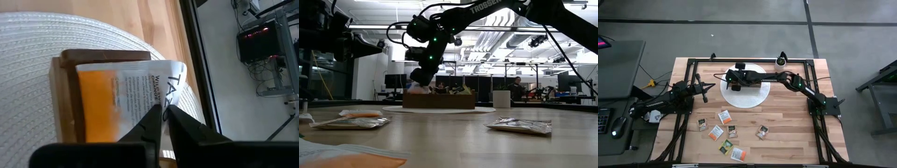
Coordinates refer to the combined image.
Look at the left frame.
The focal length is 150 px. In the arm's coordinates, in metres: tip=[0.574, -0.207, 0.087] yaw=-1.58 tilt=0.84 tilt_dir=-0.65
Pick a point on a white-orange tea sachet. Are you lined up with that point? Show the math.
White-orange tea sachet: at (116, 97)
Going straight down, the gripper lands at: (122, 117)
Offset right in the picture ≈ -0.032 m
Offset up in the picture ≈ 0.009 m
Picture right, in the arm's axes = (cos(yaw), sin(yaw)) = (cos(-1.58), sin(-1.58)) = (-0.009, -1.000)
Picture up, in the arm's axes = (-sin(yaw), cos(yaw)) = (1.000, -0.009)
Move = offset right · picture right + offset up · picture up = -0.032 · (-0.009, -1.000) + 0.009 · (1.000, -0.009) = (0.009, 0.032) m
New position = tip + move = (0.574, -0.207) + (0.009, 0.032) = (0.583, -0.175) m
Distance to move = √(0.009² + 0.032²) = 0.033 m
Lined up (within 0.02 m)? 0.033 ≥ 0.02, so no
